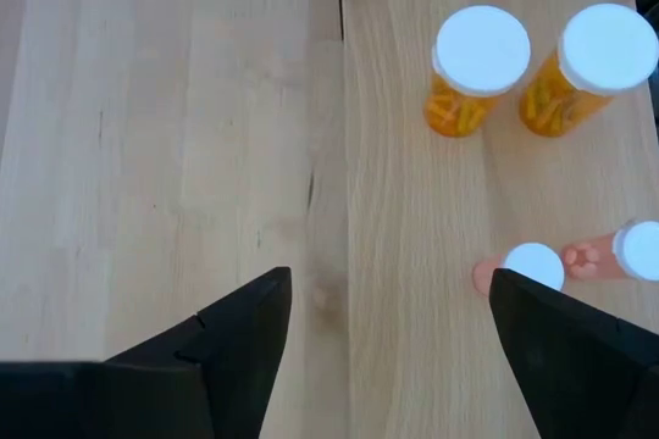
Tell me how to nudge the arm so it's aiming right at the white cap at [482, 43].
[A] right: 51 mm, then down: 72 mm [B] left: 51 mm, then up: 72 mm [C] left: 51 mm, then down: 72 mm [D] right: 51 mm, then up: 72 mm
[D]
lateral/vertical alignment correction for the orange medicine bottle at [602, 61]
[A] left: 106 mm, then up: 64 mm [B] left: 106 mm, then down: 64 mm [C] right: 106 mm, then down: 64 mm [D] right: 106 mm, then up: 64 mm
[D]
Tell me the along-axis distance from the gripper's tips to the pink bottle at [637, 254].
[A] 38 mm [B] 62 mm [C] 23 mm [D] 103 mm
[B]
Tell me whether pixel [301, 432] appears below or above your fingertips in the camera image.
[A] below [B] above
[A]
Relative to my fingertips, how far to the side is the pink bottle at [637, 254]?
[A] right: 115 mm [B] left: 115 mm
[A]
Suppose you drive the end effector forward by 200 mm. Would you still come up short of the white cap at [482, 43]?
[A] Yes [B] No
[B]
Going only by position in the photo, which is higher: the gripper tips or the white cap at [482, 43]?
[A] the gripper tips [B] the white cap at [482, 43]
[B]
